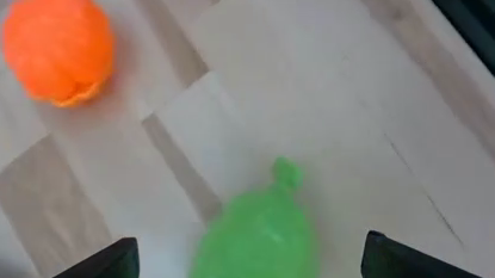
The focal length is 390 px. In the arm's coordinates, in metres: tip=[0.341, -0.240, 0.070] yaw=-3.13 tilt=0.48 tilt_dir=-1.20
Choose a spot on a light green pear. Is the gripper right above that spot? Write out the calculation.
Light green pear: pixel (252, 270)
Where the gripper would land: (255, 246)
Error right in the picture ≈ -0.001 m
Error up in the picture ≈ -0.009 m
Picture right, in the arm's axes = (cos(yaw), sin(yaw)) = (cos(-3.13), sin(-3.13)) = (-1.000, -0.012)
Picture up, in the arm's axes = (-sin(yaw), cos(yaw)) = (0.012, -1.000)
Move = error right × picture right + error up × picture up = -0.001 × (-1.000, -0.012) + (-0.009) × (0.012, -1.000) = (0.001, 0.009) m
Goal = tip + move = (0.341, -0.240) + (0.001, 0.009) = (0.342, -0.231) m
Distance to move = √(0.001² + 0.009²) = 0.009 m
Lined up (within 0.02 m)? 0.009 < 0.02, so yes
